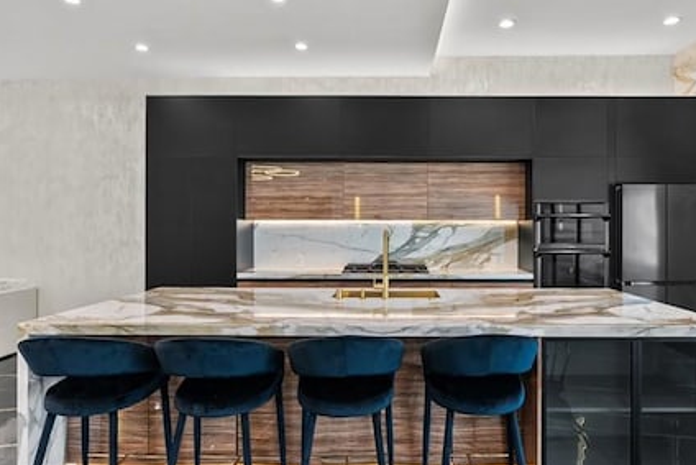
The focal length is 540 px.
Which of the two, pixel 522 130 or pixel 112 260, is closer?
pixel 522 130

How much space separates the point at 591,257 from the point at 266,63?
3574 mm

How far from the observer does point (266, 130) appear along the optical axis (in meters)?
5.21

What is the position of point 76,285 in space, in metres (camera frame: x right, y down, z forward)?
(-2.96, 0.57, 6.16)

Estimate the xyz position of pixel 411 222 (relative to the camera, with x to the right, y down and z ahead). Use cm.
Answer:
(65, -10, 536)

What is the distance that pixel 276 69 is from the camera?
5432 millimetres

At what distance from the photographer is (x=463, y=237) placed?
5.51 meters

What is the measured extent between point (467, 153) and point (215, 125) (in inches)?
95.9

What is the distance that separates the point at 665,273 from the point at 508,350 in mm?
3327

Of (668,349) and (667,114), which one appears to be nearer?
(668,349)

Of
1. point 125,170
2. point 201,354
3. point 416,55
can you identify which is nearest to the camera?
point 201,354

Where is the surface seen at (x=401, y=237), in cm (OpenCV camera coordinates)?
(56, 5, 553)

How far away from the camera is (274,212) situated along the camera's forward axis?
5410 millimetres

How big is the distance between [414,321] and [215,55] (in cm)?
364

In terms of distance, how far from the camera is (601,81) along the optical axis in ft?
17.8

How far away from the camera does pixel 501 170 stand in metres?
5.27

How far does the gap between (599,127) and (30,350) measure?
4730mm

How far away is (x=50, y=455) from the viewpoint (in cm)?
271

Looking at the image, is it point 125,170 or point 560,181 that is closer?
point 560,181

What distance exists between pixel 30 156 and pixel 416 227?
170 inches

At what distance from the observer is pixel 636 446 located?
2.41 metres

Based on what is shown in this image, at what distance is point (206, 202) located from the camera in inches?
209

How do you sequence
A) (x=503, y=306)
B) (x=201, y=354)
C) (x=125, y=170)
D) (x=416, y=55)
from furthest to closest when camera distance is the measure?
(x=125, y=170)
(x=416, y=55)
(x=503, y=306)
(x=201, y=354)
